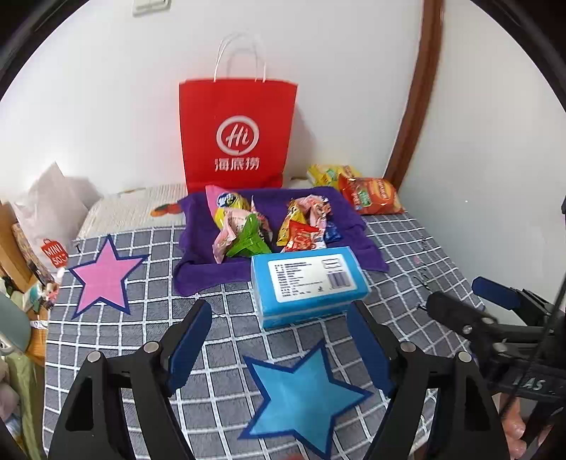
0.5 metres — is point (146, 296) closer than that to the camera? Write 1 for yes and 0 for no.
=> 1
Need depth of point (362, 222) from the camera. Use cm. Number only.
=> 42.3
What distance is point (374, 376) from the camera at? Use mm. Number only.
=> 72
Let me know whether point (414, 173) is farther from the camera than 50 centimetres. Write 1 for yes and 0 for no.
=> 1
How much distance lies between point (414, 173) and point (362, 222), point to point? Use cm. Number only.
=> 44.0
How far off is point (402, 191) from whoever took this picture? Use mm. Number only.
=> 721
